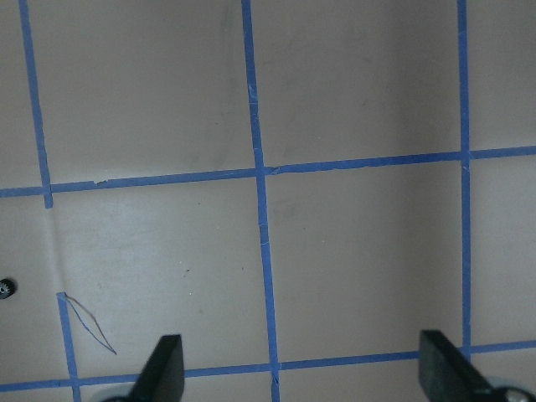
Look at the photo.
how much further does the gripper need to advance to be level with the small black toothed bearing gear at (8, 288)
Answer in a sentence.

Ignoring sideways offset, the small black toothed bearing gear at (8, 288) is ahead of the fingertips along the approach axis by 288 mm.

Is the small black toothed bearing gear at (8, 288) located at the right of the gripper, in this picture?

no

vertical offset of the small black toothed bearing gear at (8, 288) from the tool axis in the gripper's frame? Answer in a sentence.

For the arm to point straight at the small black toothed bearing gear at (8, 288), its up/down shift in the tool frame is 78 mm down.

